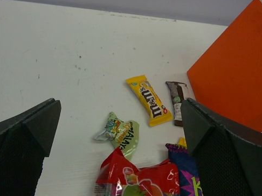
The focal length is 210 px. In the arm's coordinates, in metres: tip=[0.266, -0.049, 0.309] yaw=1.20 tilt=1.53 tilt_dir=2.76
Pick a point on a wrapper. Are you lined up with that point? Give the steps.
Wrapper: at (122, 132)
Where the gripper would land if lowered vertically: (80, 194)
Offset right in the image ~ 0.066 m
Offset up in the image ~ 0.112 m
Image right, in the arm's axes = (cos(yaw), sin(yaw)) = (cos(1.20), sin(1.20)) = (0.362, 0.932)
Image up, in the arm's axes = (-sin(yaw), cos(yaw)) = (-0.932, 0.362)
Move = offset right * image right + offset up * image up = 0.066 * (0.362, 0.932) + 0.112 * (-0.932, 0.362) = (-0.080, 0.102) m
Goal = tip + move = (0.266, -0.049) + (-0.080, 0.102) = (0.186, 0.053) m
Length of the move = sqrt((-0.080)**2 + 0.102**2) = 0.130 m
Lined up (within 0.02 m)? 0.130 >= 0.02, so no
